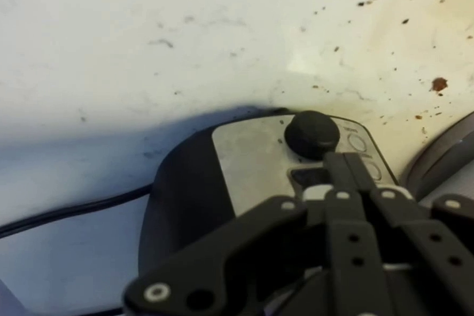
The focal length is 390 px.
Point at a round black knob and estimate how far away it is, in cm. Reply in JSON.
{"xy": [311, 132], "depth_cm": 20.7}
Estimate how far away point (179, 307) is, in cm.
8.4
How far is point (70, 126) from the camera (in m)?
0.21
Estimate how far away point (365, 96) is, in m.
0.26
